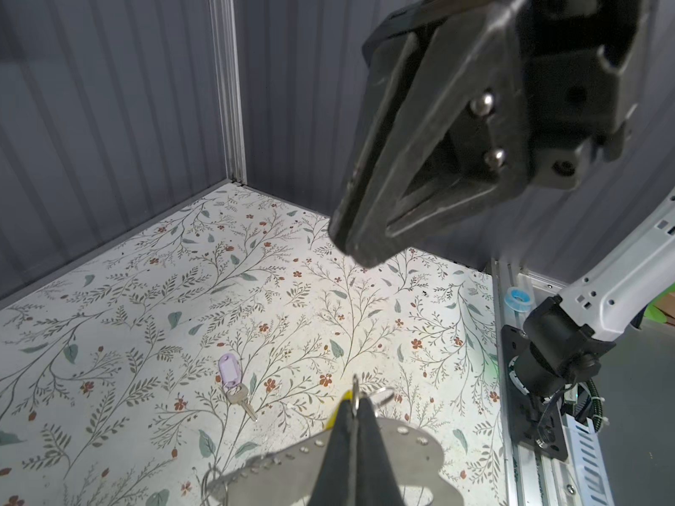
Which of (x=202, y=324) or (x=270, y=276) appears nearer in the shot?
(x=202, y=324)

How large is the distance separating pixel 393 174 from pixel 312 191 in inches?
27.99

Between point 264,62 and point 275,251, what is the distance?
41.2 centimetres

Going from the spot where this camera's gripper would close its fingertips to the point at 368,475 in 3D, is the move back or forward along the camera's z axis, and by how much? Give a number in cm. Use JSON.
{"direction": "back", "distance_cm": 3.1}

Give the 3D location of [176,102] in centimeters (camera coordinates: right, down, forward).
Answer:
(-33.8, -29.9, 61.9)

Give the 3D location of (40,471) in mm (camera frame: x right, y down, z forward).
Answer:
(-296, 204, 301)

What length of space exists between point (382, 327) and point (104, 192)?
55.8cm

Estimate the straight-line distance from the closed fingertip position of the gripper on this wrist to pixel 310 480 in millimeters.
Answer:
172

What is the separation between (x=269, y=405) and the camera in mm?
372

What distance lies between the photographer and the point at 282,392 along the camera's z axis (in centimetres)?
38.5

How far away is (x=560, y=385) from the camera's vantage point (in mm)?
381

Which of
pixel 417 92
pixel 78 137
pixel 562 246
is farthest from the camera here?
pixel 562 246

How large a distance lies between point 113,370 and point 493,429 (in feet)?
1.669

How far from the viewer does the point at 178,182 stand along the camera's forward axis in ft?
2.262

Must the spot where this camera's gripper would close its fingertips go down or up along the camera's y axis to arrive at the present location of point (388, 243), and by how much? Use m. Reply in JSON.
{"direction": "up", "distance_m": 0.053}

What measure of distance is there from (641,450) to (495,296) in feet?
0.937

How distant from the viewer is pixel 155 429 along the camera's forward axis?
1.110ft

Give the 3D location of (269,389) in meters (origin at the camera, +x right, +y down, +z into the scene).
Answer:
(-0.090, 0.172, 0.386)

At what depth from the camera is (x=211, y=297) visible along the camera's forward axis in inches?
19.34

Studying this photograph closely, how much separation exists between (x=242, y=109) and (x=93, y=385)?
0.627m

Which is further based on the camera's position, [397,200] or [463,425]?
[463,425]

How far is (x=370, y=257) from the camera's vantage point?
0.350 ft

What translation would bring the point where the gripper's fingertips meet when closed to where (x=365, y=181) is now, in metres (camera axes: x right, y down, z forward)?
(0.006, -0.076, 0.012)

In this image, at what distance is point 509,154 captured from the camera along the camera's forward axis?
10.5 centimetres

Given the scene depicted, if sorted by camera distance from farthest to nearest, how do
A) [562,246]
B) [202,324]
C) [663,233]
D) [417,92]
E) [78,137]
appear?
[562,246] → [78,137] → [202,324] → [663,233] → [417,92]

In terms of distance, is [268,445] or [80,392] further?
[80,392]

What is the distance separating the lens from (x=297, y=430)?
0.353 metres
